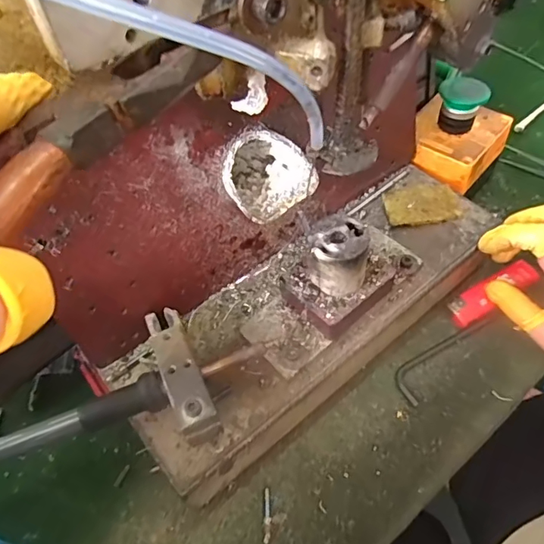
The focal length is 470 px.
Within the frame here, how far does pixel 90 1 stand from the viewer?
0.091m

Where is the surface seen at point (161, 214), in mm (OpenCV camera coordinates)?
(-66, -34, 282)

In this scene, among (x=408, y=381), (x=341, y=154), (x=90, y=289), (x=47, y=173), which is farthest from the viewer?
(x=408, y=381)

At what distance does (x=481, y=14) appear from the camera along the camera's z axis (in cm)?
20.5

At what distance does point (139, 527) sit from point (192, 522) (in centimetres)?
3.5

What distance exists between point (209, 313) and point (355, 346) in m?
0.104

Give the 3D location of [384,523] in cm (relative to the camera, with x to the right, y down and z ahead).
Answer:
(7.0, 15.6, 29.4)

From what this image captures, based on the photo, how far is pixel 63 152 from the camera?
0.427 feet

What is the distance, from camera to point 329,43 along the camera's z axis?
172 millimetres

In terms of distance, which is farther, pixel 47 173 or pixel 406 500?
pixel 406 500

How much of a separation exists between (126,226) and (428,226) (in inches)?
8.76

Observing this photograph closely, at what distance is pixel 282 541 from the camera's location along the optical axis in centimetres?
29.2

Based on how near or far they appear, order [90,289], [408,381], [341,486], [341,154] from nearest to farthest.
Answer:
[341,154]
[90,289]
[341,486]
[408,381]

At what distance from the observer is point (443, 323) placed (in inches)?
14.49

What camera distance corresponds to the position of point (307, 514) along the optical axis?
30.1 centimetres

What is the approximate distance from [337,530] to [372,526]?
2.2 centimetres

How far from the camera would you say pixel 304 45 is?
17.4cm

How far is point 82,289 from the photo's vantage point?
0.276 metres

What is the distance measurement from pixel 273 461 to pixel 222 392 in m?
0.065

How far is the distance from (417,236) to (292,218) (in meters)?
0.098

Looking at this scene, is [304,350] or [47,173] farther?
[304,350]

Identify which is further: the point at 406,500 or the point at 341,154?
the point at 406,500

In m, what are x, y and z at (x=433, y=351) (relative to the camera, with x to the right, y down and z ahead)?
(0.122, 0.060, 0.358)
